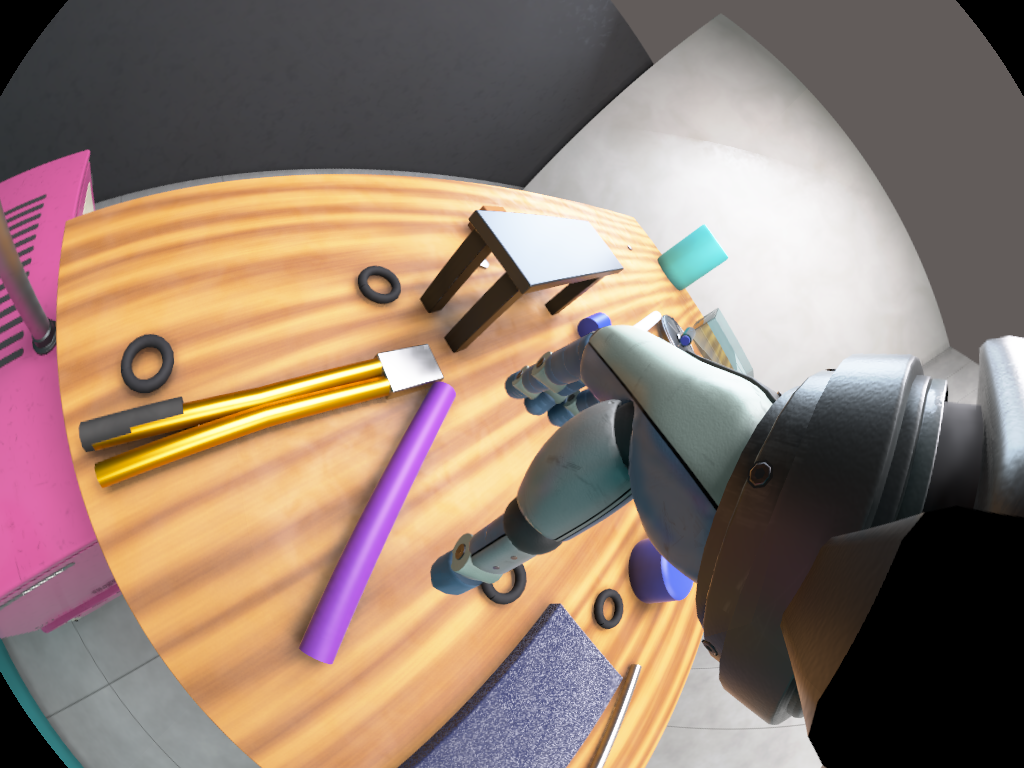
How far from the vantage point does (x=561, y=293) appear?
1.875 feet

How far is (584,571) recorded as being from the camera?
0.390 metres

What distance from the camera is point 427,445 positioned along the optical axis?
0.314 meters

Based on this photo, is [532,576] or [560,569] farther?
[560,569]

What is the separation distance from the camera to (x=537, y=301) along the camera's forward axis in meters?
0.590

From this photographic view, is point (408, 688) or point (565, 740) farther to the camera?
point (565, 740)

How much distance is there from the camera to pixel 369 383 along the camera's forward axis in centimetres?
30.9

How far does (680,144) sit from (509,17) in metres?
1.474

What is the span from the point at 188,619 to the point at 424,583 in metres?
0.208

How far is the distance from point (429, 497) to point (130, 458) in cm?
26.8

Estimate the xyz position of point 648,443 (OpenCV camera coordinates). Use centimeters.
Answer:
(2.6, 1.1, 6.3)

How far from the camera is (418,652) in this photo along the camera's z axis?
0.773 ft

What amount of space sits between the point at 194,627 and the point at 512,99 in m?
2.469

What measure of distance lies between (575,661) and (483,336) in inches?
16.36

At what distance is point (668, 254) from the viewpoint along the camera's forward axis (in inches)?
52.36

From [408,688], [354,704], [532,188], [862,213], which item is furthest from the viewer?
[532,188]

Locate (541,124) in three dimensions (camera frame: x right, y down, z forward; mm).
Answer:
(211, -1855, 2053)

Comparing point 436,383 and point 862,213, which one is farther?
point 862,213

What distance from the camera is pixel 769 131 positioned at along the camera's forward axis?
1.485 m

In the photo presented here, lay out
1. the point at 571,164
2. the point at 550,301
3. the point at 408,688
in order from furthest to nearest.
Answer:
the point at 571,164 → the point at 550,301 → the point at 408,688

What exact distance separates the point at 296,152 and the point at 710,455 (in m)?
1.916

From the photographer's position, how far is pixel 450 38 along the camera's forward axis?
3.459ft

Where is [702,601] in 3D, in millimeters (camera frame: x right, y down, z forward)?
(30, 35, 43)
